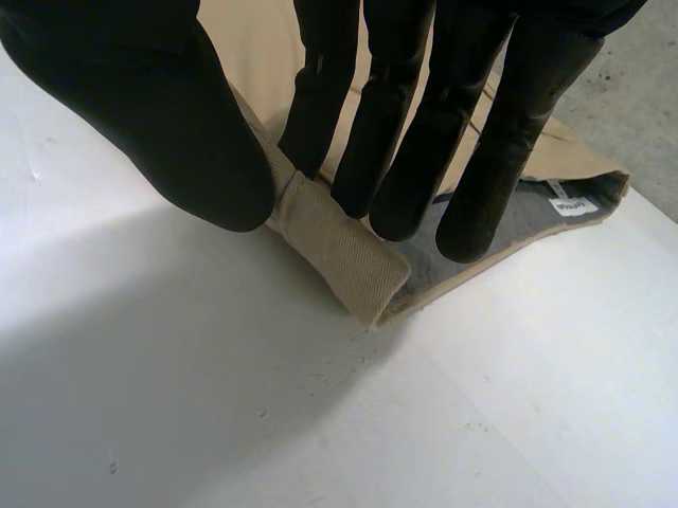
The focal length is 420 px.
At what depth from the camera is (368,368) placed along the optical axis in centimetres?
20.6

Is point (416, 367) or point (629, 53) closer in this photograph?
point (416, 367)

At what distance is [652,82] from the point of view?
1.650 ft

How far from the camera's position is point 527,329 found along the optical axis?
0.261 meters

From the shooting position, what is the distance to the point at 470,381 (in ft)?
0.732

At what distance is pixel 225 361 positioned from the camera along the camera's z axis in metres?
0.184

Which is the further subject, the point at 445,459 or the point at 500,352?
the point at 500,352

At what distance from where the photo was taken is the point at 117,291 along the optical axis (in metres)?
0.186

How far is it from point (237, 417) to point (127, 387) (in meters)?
0.045

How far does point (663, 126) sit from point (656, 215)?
13.3cm

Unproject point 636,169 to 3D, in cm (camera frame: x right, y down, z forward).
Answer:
(39.3, -10.5, 54.0)

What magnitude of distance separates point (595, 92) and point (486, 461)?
0.531m

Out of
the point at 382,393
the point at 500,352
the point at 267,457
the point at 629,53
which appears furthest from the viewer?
the point at 629,53

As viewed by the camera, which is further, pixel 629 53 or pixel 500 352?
pixel 629 53

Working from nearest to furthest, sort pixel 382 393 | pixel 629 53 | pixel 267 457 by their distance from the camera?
pixel 267 457
pixel 382 393
pixel 629 53

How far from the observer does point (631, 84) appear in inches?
20.29

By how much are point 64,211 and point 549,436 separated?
27.2 cm

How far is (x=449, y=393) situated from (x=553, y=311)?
0.374ft

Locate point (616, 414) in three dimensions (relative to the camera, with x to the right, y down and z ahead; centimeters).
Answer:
(16.7, 9.8, 24.6)

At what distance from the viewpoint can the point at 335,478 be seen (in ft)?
0.564

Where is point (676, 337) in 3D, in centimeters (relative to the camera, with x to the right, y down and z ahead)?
(25.9, 6.6, 31.3)

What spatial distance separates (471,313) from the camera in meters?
0.253

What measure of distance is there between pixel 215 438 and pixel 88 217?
0.397ft
